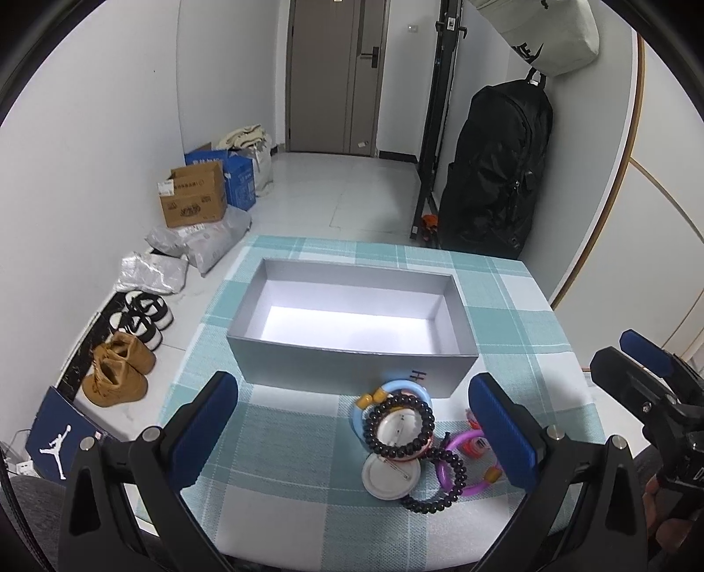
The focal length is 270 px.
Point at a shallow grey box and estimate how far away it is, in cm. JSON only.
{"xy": [311, 326], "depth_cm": 26.7}
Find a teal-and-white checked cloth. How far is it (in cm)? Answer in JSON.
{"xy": [280, 495], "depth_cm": 14.9}
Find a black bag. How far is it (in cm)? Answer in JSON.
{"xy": [495, 175], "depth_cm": 41.5}
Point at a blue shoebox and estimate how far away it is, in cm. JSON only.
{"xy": [238, 169], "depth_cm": 110.9}
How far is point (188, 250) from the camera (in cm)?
89.4
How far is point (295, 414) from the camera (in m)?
0.199
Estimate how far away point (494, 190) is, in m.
0.434
